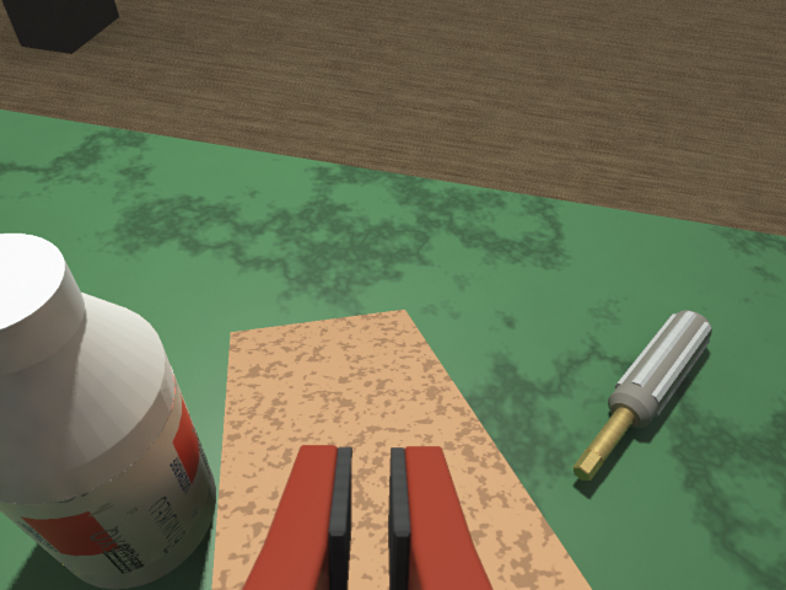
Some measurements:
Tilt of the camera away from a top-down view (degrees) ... 42
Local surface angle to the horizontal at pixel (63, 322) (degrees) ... 90
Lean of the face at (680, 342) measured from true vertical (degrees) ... 82
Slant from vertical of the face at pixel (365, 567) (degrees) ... 63
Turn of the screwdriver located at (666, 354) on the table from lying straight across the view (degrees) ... 47
